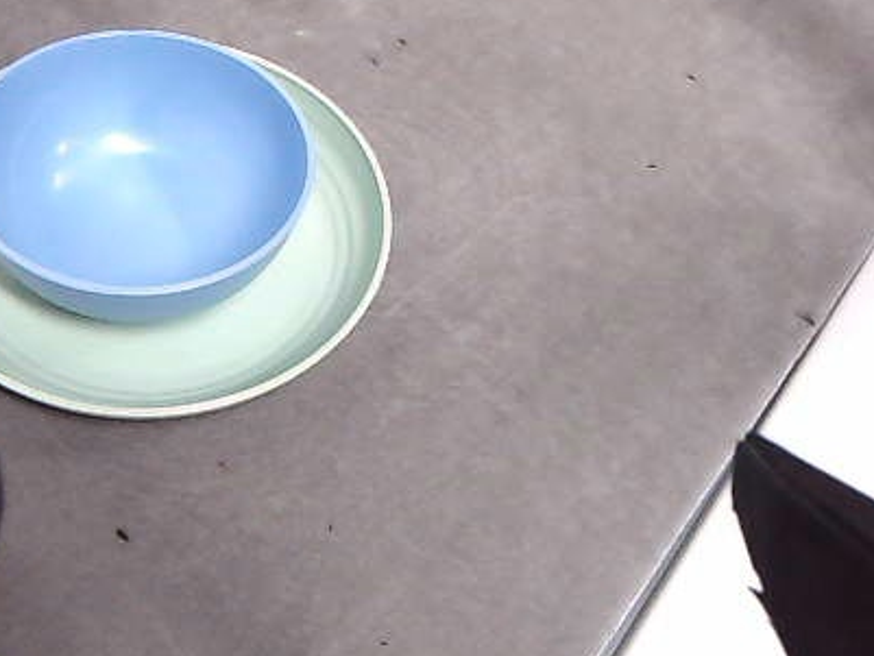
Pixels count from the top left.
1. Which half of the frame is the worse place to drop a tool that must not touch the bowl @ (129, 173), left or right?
left
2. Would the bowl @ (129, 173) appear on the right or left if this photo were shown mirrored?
right
